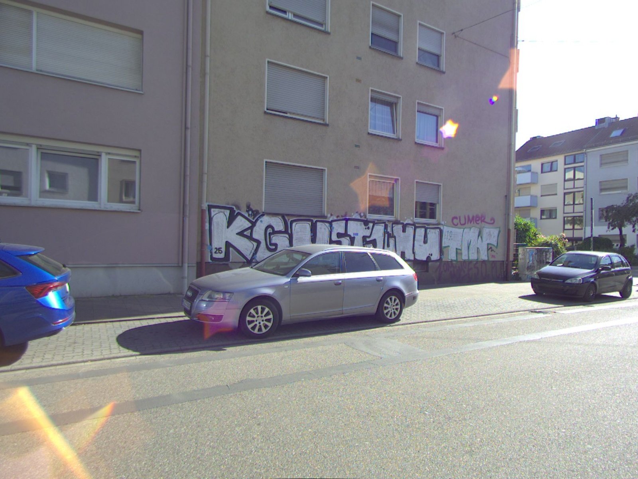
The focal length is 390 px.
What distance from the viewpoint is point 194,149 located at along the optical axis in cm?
1014

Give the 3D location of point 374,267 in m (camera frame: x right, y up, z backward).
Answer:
(1.09, -0.52, -7.71)

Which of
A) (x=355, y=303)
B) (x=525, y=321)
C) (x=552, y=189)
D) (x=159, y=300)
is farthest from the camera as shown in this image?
(x=552, y=189)

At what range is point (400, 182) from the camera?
546 inches

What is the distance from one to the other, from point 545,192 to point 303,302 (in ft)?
165

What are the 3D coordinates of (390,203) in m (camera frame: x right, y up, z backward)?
(2.52, 1.22, -13.97)

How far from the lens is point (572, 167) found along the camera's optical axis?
4827 centimetres

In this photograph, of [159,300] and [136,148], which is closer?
[159,300]

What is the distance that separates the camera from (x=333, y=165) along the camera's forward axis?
40.7ft

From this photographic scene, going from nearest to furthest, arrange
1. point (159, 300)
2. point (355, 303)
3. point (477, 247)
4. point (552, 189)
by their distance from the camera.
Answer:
point (355, 303), point (159, 300), point (477, 247), point (552, 189)

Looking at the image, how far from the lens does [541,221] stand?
48.7m

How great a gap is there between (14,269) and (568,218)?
54676mm

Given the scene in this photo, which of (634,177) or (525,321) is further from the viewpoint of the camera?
(634,177)

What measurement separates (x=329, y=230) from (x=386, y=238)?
2.33 metres

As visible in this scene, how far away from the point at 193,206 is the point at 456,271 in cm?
1030

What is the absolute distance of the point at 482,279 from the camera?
1569cm

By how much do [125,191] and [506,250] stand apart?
1476 cm

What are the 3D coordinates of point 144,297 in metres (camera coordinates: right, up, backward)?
(-3.98, -1.27, -8.92)

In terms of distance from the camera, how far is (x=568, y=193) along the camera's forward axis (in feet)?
157

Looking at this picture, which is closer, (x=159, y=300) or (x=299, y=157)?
(x=159, y=300)

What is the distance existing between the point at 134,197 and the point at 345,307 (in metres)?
5.97

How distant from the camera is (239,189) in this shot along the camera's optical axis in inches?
425

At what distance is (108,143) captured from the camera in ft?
30.3
